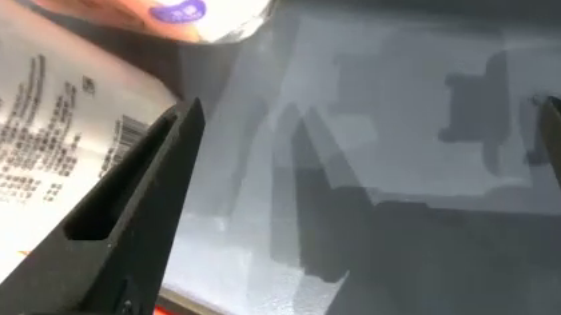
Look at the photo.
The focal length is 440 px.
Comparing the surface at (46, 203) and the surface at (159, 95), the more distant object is the surface at (159, 95).
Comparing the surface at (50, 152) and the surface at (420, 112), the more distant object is the surface at (420, 112).
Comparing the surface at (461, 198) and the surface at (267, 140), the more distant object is the surface at (267, 140).
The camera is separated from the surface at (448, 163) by 14.9 cm.
